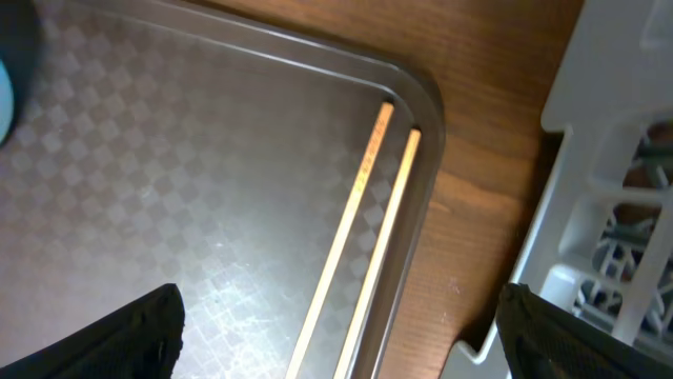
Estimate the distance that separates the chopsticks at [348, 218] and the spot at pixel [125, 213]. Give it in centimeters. about 15.2 cm
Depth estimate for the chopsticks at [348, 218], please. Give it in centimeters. about 23.0 cm
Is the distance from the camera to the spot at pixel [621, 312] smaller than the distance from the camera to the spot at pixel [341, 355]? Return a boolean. true
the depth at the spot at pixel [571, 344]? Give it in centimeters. about 6.6 cm
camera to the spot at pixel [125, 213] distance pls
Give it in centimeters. about 23.1 cm
